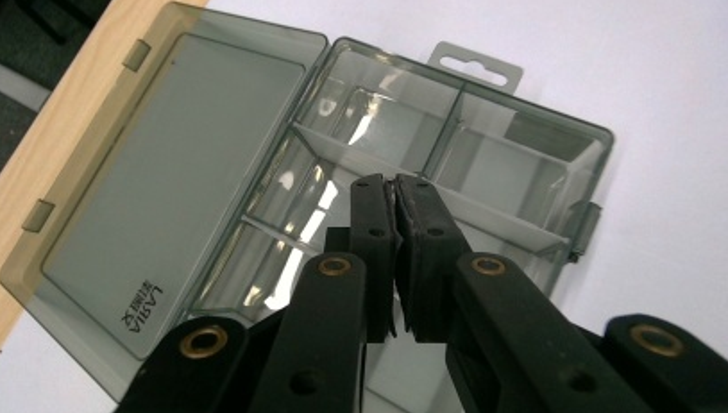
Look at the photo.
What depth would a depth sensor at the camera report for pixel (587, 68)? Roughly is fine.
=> Looks like 20 cm.
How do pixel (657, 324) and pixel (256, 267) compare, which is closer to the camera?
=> Pixel (657, 324) is closer.
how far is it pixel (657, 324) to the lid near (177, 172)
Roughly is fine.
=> Best guess: 22 cm.
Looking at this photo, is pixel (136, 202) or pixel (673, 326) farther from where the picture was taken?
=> Pixel (136, 202) is more distant.
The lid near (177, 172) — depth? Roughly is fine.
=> The camera is 22 cm from the lid near (177, 172).
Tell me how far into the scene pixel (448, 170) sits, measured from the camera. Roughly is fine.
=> Approximately 20 cm.
